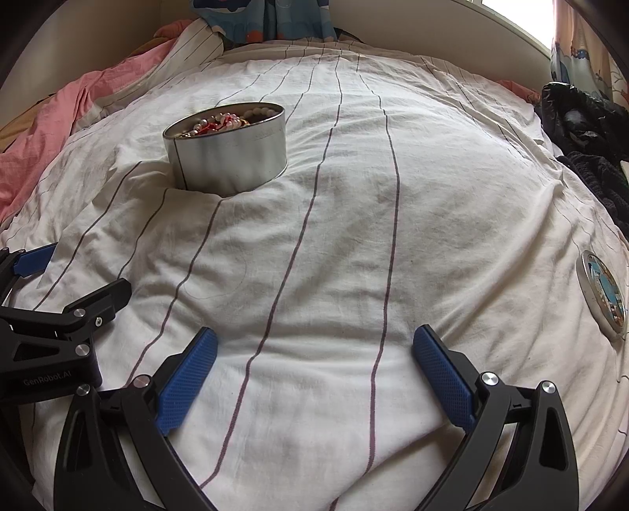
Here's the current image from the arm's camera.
The estimated depth of pixel (214, 131) from the camera is 0.161 m.
Pixel (341, 228) sits 0.135 m from the camera.
Looking through the camera, pixel (362, 423) is about 0.075 m away.
Pixel (471, 348) sits 0.092 m from the camera.
The camera is separated from pixel (240, 306) by 0.114 m.
